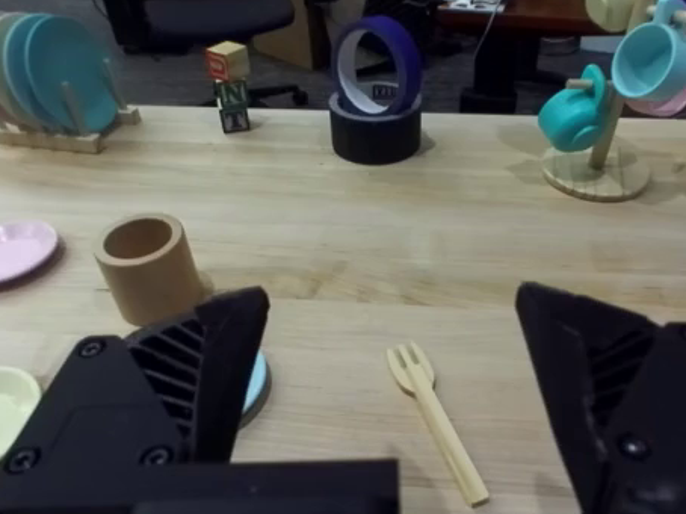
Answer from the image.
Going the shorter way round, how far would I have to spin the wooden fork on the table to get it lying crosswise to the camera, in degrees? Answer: 73
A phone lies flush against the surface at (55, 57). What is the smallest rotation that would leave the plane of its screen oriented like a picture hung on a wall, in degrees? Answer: 15
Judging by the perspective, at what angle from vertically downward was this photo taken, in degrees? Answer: 50
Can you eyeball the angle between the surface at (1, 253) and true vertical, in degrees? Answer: 90
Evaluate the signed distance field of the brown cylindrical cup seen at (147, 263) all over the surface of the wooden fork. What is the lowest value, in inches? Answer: 5.6
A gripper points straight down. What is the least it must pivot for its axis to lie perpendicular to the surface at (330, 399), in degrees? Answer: 0
